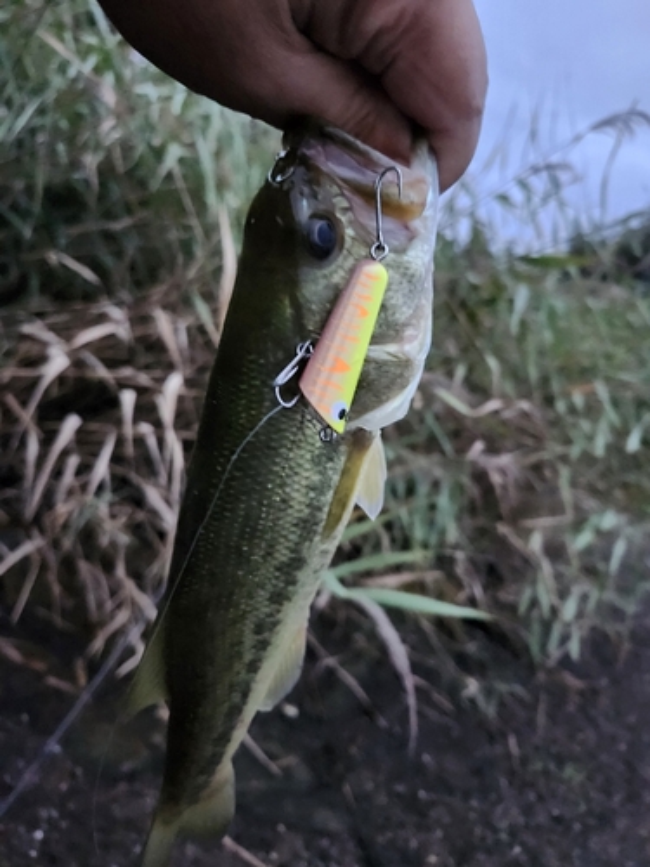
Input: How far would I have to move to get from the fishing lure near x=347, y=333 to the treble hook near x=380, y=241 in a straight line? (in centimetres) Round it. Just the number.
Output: 3
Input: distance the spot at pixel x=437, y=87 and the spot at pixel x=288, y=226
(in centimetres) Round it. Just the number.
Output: 6
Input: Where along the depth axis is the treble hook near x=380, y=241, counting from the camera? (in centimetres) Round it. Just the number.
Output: 36
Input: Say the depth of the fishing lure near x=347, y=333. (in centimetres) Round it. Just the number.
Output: 35
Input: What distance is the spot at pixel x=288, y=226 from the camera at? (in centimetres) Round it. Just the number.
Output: 36
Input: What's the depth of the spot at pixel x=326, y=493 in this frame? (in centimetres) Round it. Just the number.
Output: 37
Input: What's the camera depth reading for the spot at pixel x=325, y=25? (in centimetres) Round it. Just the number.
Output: 37
